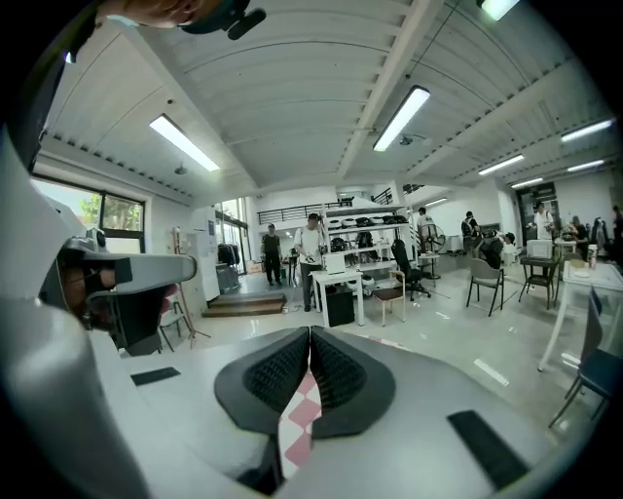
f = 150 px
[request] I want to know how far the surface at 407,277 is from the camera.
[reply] The depth is 2217mm.
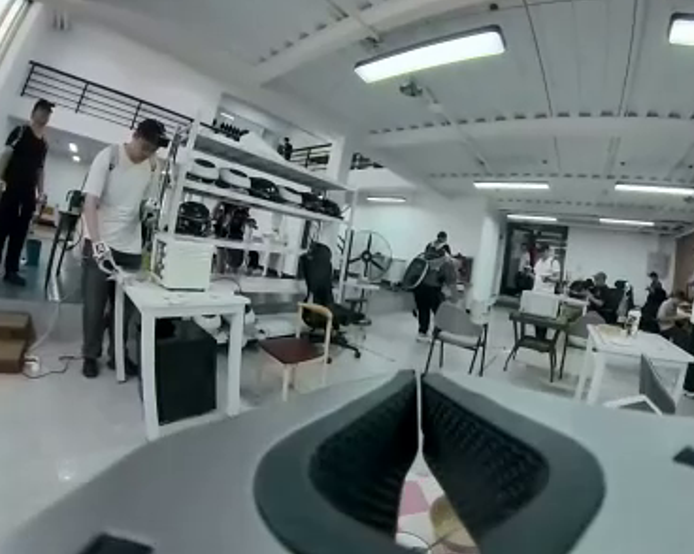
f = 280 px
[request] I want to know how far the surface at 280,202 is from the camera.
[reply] The depth is 2778mm.
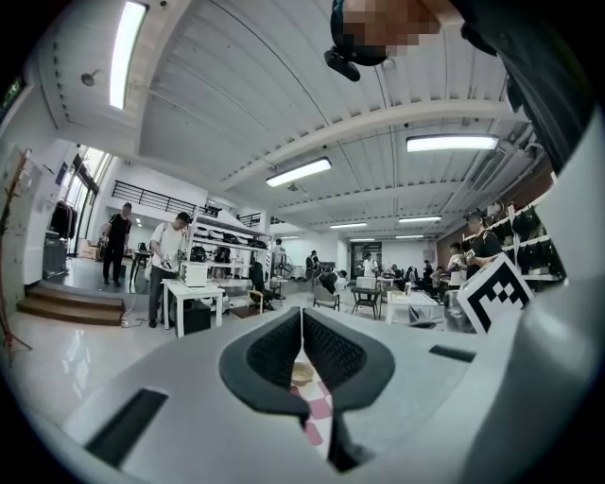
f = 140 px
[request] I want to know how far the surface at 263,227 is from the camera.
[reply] The depth is 4130mm.
